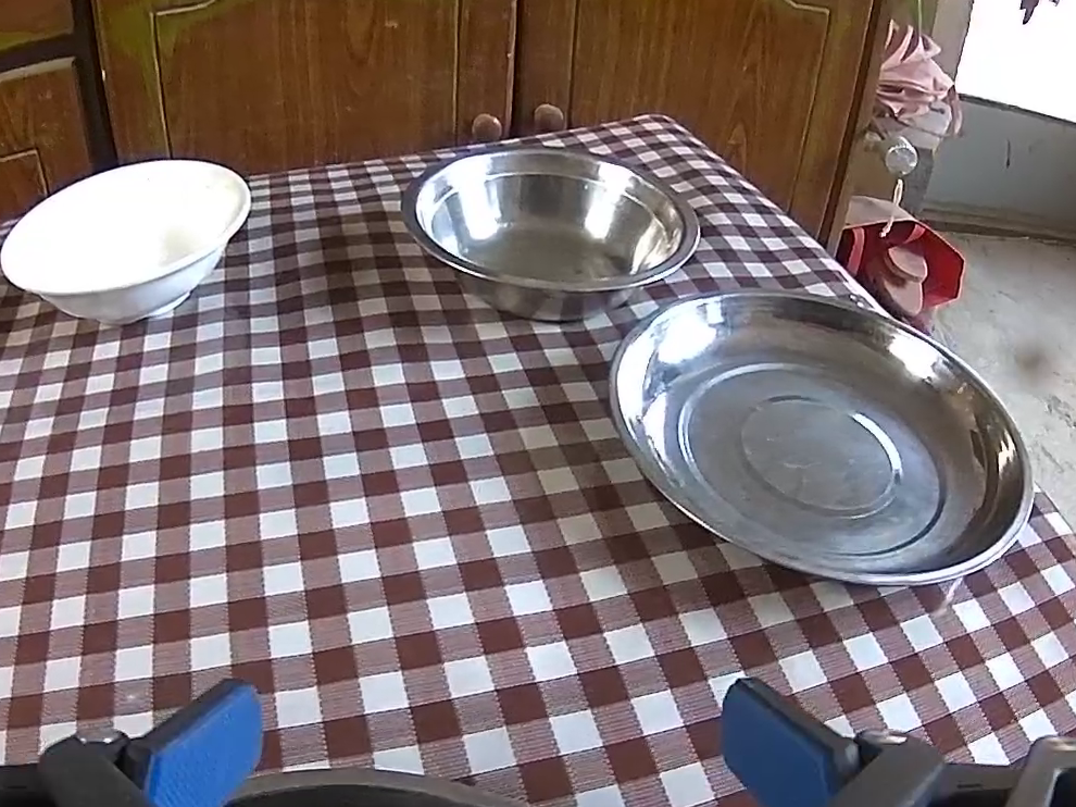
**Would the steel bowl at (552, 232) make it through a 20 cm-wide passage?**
Yes.

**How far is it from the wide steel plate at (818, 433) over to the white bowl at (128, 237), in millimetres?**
428 mm.

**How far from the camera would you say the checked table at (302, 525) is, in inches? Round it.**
13 in.

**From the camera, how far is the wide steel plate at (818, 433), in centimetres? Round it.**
39 cm.

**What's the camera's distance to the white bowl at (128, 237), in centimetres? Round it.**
46 cm.

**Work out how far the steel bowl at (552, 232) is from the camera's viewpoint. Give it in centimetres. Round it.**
49 cm.

